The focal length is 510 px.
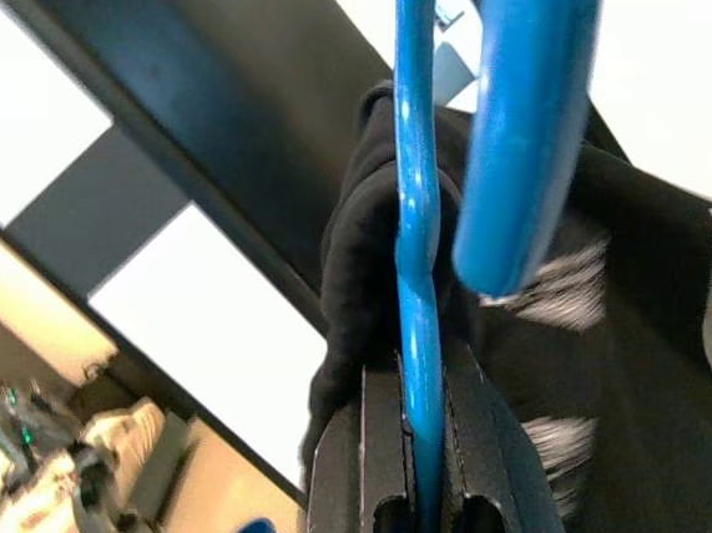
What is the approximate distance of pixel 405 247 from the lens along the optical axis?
0.074m

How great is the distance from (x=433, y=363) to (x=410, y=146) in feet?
0.108

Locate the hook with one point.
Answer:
[521,130]

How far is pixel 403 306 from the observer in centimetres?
7.5

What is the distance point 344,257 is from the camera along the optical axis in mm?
87

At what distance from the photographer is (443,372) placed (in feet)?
0.250

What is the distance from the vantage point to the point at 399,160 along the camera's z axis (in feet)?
0.257

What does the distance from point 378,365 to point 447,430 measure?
1.9cm

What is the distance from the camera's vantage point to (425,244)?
0.074m

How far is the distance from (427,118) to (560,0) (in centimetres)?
2.3

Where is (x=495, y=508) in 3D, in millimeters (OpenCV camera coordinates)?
(18, 30, 62)

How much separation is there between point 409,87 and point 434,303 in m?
0.033

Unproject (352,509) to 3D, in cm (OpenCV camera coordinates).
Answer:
(0.0, 3.2, 6.5)

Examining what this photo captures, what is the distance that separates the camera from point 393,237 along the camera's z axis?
0.266 ft

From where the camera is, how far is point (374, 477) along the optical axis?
6.6 cm

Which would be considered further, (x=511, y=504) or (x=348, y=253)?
(x=348, y=253)
